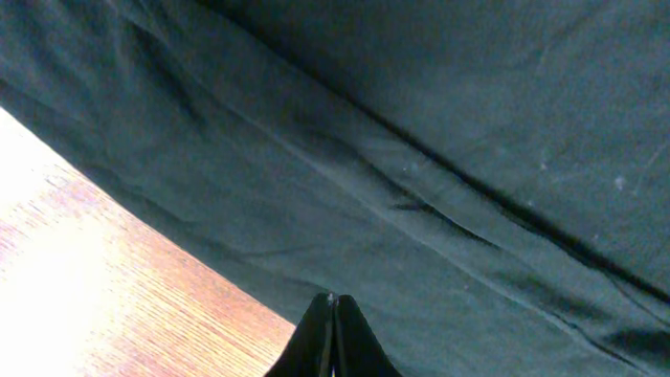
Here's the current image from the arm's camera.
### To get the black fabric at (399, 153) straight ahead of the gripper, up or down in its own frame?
up

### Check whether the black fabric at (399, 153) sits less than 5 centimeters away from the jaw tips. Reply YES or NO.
NO

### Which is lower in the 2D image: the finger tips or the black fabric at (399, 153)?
the finger tips

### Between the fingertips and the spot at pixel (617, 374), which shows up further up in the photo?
the fingertips

